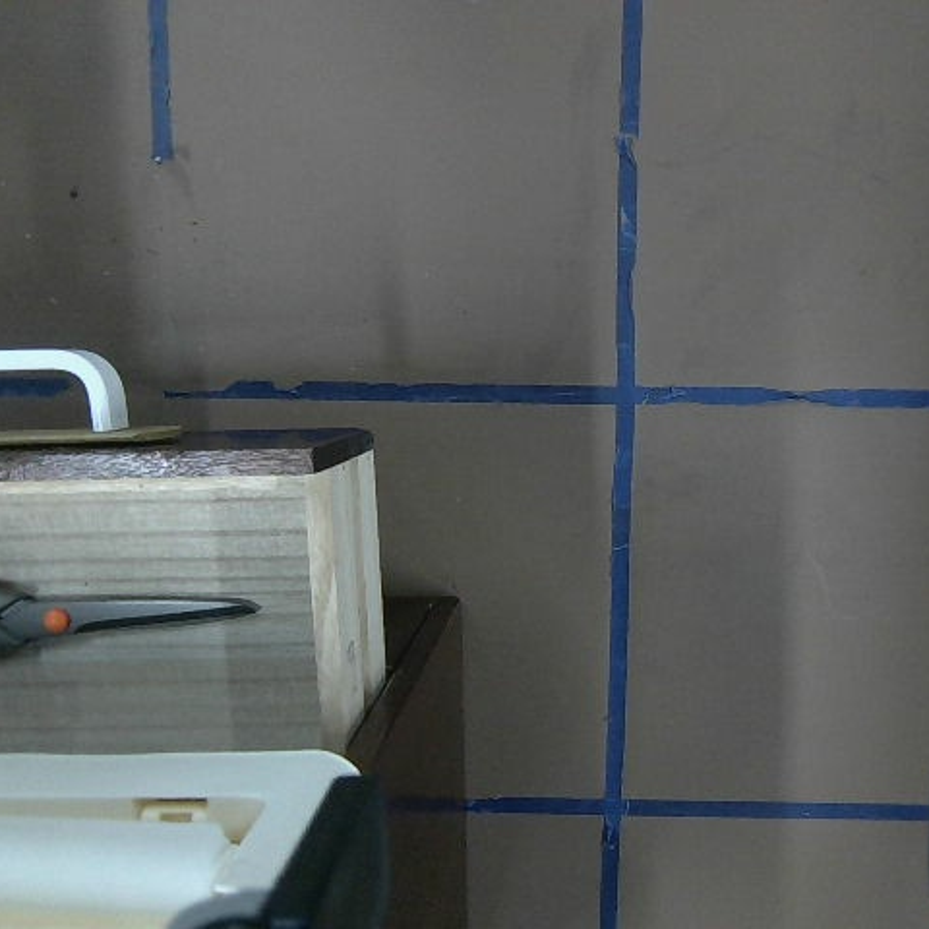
The in-plane displacement between the gripper axis and the handle at pixel (91, 368) amounts to 22.2 cm left and 7.3 cm up.
The along-axis distance from the fingertips to the handle at pixel (91, 368) works out to 23.0 cm.
Measured along the approach axis, the fingertips are short of the scissors at pixel (2, 614) by 18.4 cm.
For the fingers to line up with the scissors at pixel (2, 614), the hand should shift 23.7 cm left.
